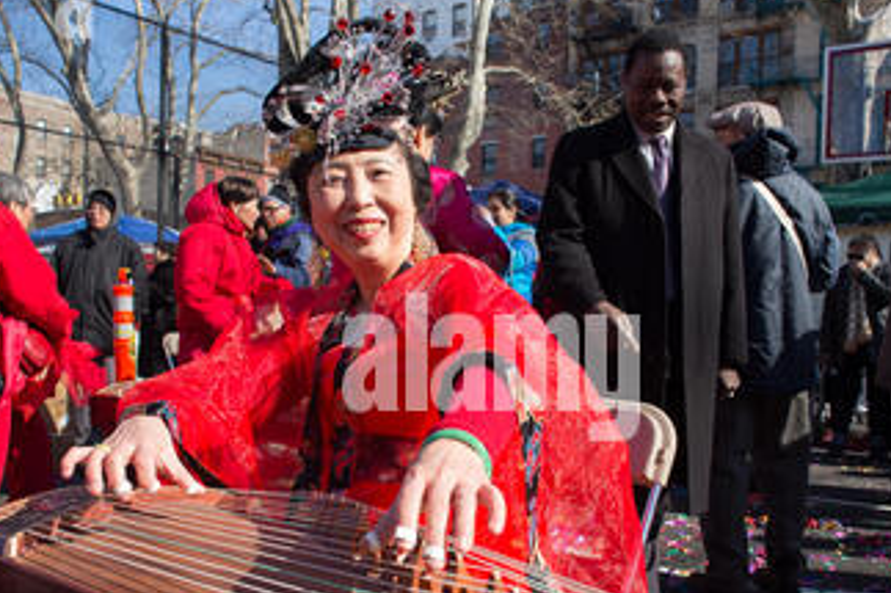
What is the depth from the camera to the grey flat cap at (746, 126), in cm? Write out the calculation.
Opposite edges: (711, 131), (779, 110)
Actual span across the line of sight ≈ 29.8 cm
Span in the image = sqrt((779 - 711)^2 + (131 - 110)^2) = 71 px
Focal length ≈ 850 px
Distance from the camera = focal length * actual span / span in the image = 850 * 29.8 / 71 = 356.8 cm
